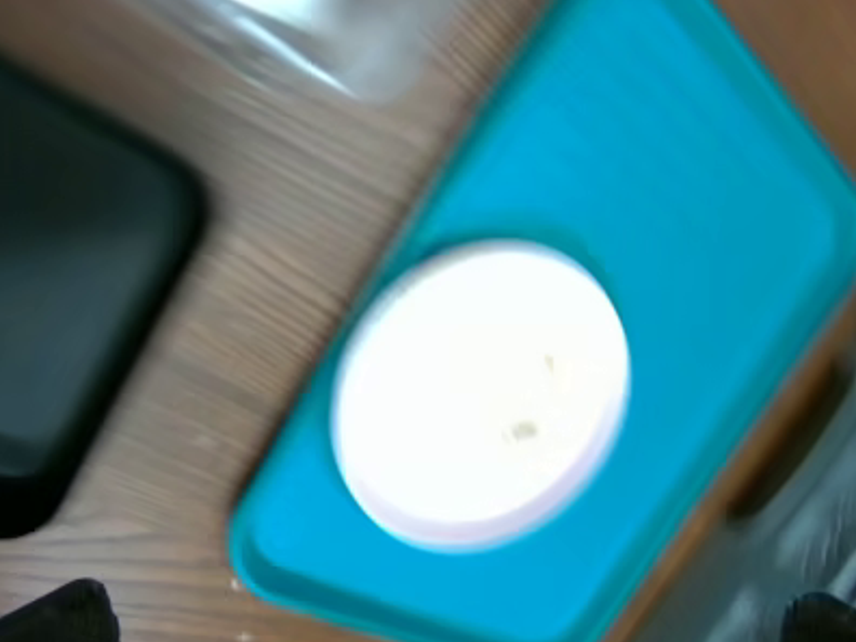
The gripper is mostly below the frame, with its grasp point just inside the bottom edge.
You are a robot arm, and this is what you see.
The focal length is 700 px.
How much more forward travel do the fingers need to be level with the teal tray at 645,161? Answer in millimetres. About 357 millimetres.
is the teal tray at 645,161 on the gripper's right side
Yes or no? Yes.
